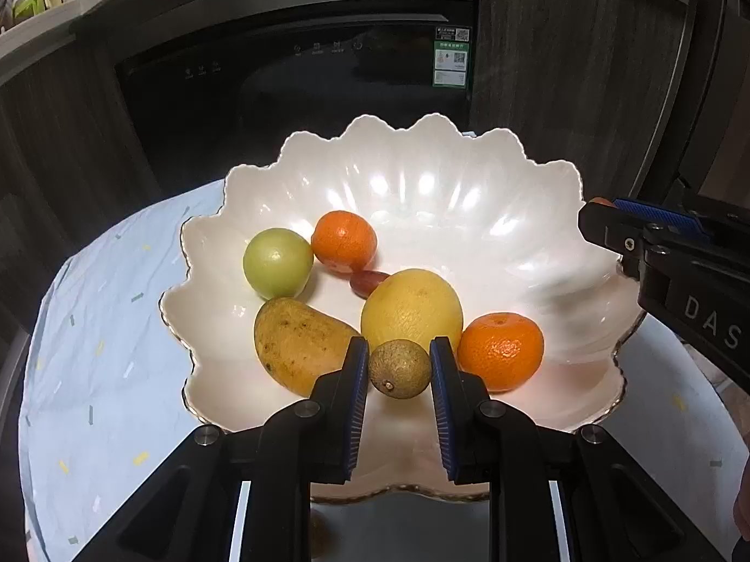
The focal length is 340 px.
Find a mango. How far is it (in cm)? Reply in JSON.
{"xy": [300, 343], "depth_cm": 16.0}
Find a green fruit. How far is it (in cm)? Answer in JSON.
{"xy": [278, 263], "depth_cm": 19.2}
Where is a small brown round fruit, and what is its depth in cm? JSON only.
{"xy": [399, 369], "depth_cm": 10.2}
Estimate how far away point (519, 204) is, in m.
0.249
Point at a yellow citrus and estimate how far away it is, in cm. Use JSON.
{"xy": [411, 308], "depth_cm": 15.3}
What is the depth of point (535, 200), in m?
0.240
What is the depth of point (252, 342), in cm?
18.2
